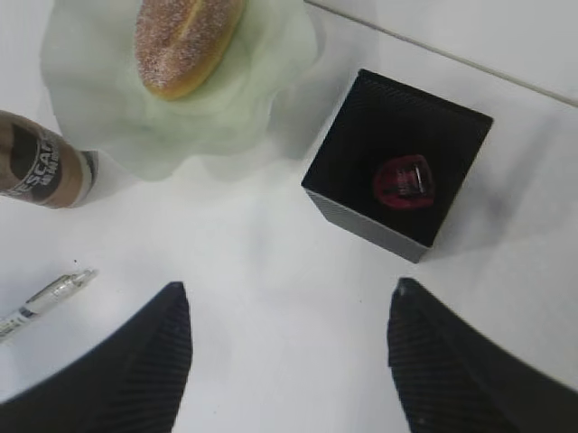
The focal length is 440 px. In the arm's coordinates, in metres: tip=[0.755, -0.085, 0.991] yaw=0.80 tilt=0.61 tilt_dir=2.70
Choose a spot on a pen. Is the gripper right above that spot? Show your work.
Pen: at (59, 290)
Spot straight below the gripper: (343, 273)
Gap right in the picture ≈ -0.226 m
Gap up in the picture ≈ -0.013 m
Picture right, in the arm's axes = (cos(yaw), sin(yaw)) = (cos(0.80), sin(0.80)) = (0.697, 0.717)
Picture up, in the arm's axes = (-sin(yaw), cos(yaw)) = (-0.717, 0.697)
Move = gap right × picture right + gap up × picture up = -0.226 × (0.697, 0.717) + (-0.013) × (-0.717, 0.697) = (-0.148, -0.171) m
New position = tip + move = (0.755, -0.085) + (-0.148, -0.171) = (0.607, -0.256) m
Length of the move = √((-0.148)² + (-0.171)²) = 0.226 m
Lined up (within 0.02 m)? 0.226 ≥ 0.02, so no
